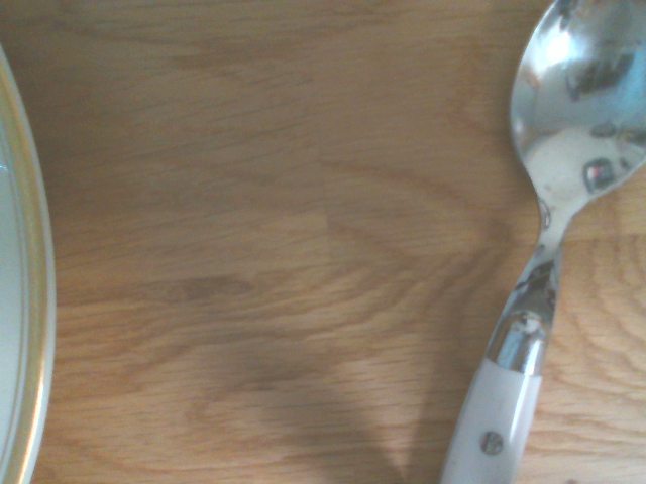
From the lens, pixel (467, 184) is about 5.7 inches away.
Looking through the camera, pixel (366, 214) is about 5.8 inches away.
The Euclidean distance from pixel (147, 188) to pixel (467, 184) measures 3.0 inches.
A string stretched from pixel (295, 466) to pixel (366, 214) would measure 2.5 inches.
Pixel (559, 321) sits 5.7 inches from the camera.
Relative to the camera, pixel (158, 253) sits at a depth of 5.9 inches.
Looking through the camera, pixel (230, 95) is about 5.8 inches away.
